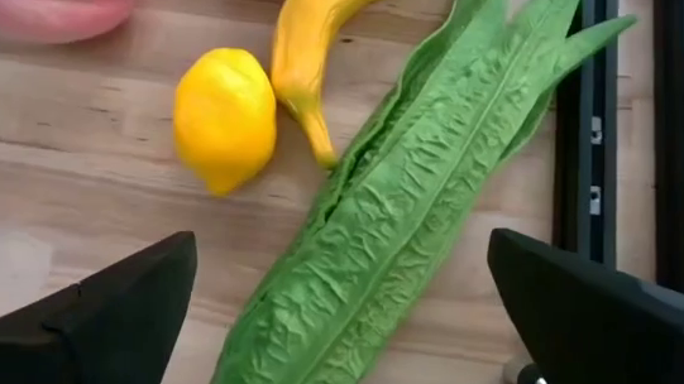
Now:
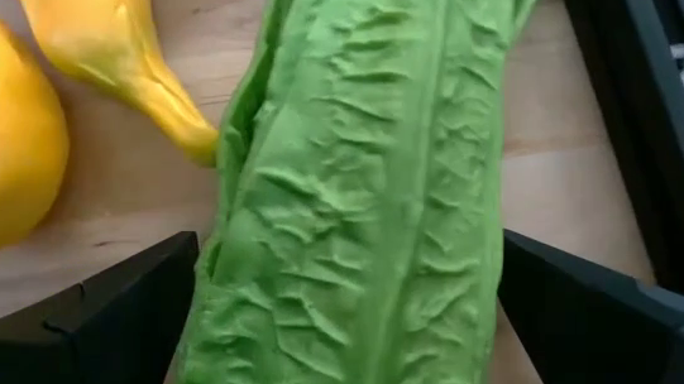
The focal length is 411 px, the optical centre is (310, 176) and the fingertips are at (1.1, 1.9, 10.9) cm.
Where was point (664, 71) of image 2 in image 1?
[583, 196]
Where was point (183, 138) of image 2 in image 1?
[320, 153]
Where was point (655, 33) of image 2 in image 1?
[586, 176]
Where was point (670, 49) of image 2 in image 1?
[590, 187]
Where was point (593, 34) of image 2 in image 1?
[562, 164]
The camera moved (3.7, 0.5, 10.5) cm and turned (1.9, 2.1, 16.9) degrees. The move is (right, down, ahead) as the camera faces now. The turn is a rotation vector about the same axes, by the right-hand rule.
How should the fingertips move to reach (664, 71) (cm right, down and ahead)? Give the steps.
Match in image 1: (583, 196)
Lens distortion: small
Corrected for the turn = (583, 196) rotated by (-1.9, -2.1, -16.9) degrees = (558, 133)
Shift in x = 558 - 664 = -106 px
Pixels from centre = 558 - 310 = 248 px
Depth = (focal length * move right - pixels from centre * move ahead) / shift = (411 * 3.7 - 248 * 10.5) / (-106) = (1520.7 - 2604) / (-106) = -1083.3 / (-106) = 10.2 cm
Right of the camera = (x - centre x) * depth / focal length = (664 - 310) * 10.2 / 411 = 8.8 cm
Down from the camera = (y - centre y) * depth / focal length = (71 - 176) * 10.2 / 411 = -2.6 cm
From the fingertips = (right, down, depth) - fingertips = (8.8, -2.6, 10.2) - (1.1, 1.9, 10.9) = (7.7, -4.5, -0.7) cm
Between the fingers? no
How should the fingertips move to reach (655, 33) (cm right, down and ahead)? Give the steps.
Match in image 1: (586, 176)
Lens distortion: small
Corrected for the turn = (586, 176) rotated by (-1.9, -2.1, -16.9) degrees = (555, 113)
Shift in x = 555 - 655 = -100 px
Pixels from centre = 555 - 310 = 245 px
Depth = (focal length * move right - pixels from centre * move ahead) / shift = (411 * 3.7 - 245 * 10.5) / (-100) = (1520.7 - 2572.5) / (-100) = -1051.8 / (-100) = 10.5 cm
Right of the camera = (x - centre x) * depth / focal length = (655 - 310) * 10.5 / 411 = 8.8 cm
Down from the camera = (y - centre y) * depth / focal length = (33 - 176) * 10.5 / 411 = -3.7 cm
From the fingertips = (right, down, depth) - fingertips = (8.8, -3.7, 10.5) - (1.1, 1.9, 10.9) = (7.7, -5.6, -0.4) cm
Between the fingers? no
